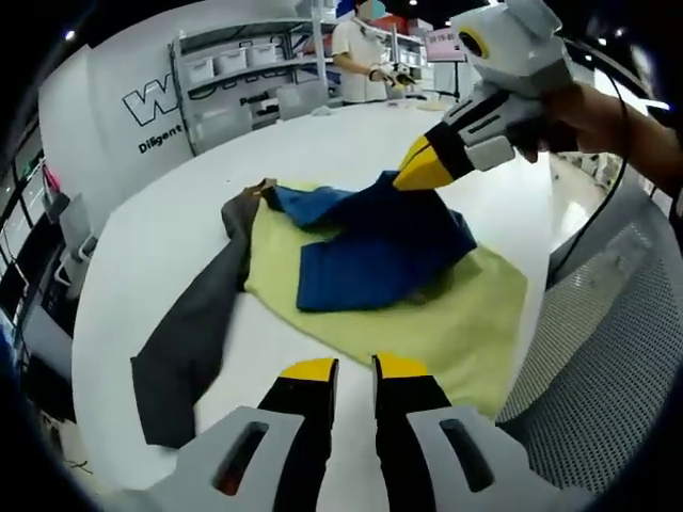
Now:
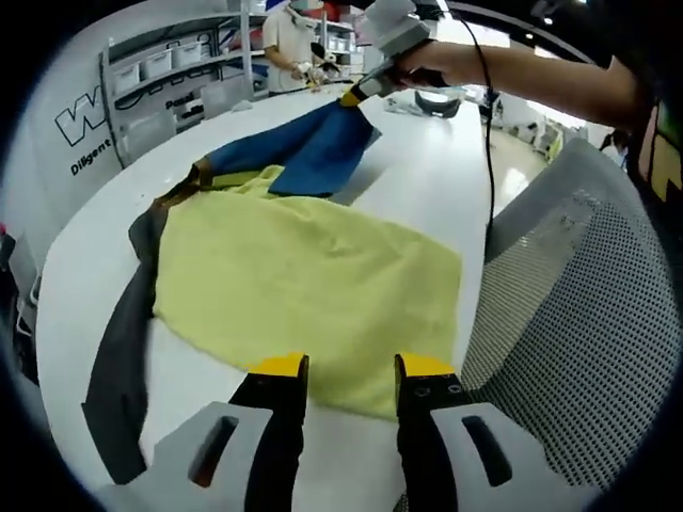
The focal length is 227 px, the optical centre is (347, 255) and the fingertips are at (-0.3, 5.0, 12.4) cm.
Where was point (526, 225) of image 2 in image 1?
[583, 259]
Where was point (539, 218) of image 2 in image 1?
[594, 253]
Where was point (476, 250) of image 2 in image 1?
[540, 275]
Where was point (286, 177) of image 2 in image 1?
[378, 193]
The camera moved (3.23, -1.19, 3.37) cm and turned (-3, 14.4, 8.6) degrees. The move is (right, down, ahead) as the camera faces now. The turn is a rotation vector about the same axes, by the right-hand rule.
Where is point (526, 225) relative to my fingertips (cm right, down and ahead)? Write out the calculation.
Same point in image 1: (583, 259)
Lens distortion: too large to triangulate
Depth ≈ 19.5 cm
Right of the camera ≈ 20.2 cm
Down from the camera ≈ -3.4 cm
From the fingertips = (right, down, depth) - fingertips = (20.2, -3.4, 19.5) - (-0.3, 5.0, 12.4) = (20.5, -8.4, 7.1) cm
Would closing now pinch that exact spot? no
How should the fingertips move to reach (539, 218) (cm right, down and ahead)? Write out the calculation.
Same point in image 1: (594, 253)
Lens distortion: too large to triangulate
Depth ≈ 18.0 cm
Right of the camera ≈ 21.1 cm
Down from the camera ≈ -4.2 cm
From the fingertips = (right, down, depth) - fingertips = (21.1, -4.2, 18.0) - (-0.3, 5.0, 12.4) = (21.4, -9.2, 5.6) cm
Would closing now pinch that exact spot? no
